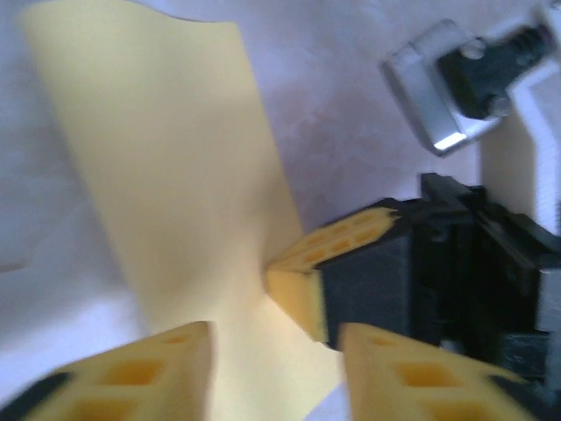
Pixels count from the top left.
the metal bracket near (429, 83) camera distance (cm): 11.2
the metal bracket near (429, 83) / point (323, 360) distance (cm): 14.6
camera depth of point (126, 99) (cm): 12.9
